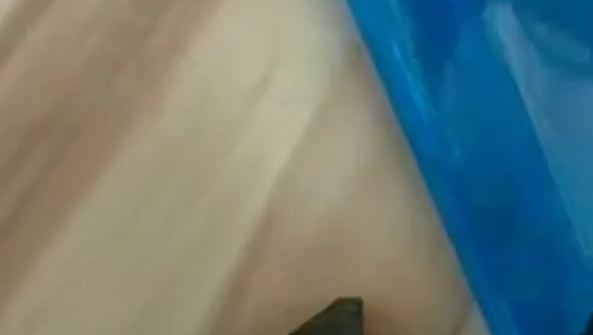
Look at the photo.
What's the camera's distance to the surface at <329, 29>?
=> 12 centimeters.
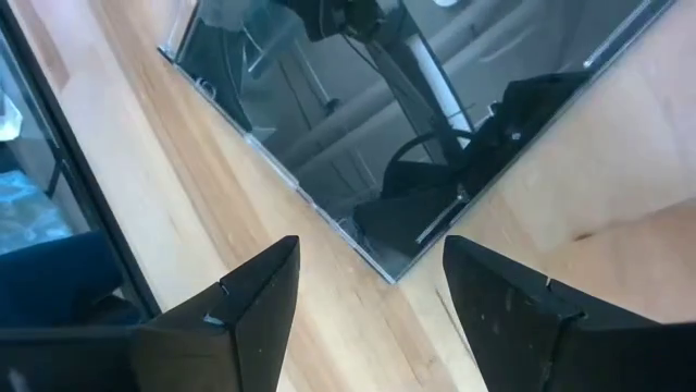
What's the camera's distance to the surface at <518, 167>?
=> 10 centimeters.
